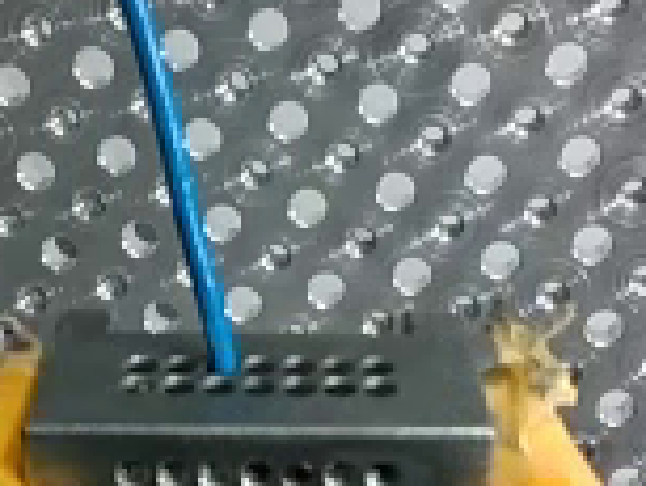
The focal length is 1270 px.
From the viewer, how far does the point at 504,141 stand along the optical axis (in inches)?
11.44

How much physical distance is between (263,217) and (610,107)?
83 millimetres

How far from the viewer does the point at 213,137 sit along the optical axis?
28.8 centimetres

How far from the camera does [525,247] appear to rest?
0.301 meters

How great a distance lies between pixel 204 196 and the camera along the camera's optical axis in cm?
29.3

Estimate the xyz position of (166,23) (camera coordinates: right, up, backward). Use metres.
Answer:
(-0.034, 0.048, -0.282)

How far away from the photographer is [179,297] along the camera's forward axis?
0.988 feet

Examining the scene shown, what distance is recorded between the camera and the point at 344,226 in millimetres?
294

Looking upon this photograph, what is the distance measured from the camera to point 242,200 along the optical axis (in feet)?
0.961

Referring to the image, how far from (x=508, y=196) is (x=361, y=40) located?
0.049 metres

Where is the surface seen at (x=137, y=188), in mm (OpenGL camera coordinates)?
(-43, 13, -293)

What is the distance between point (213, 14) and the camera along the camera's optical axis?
0.922ft

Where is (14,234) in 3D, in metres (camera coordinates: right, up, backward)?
(-0.073, 0.002, -0.297)

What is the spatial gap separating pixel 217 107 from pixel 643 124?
0.322ft

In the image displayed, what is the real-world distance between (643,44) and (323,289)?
91mm

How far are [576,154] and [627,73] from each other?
0.021 metres

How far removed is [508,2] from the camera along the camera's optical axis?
11.14 inches
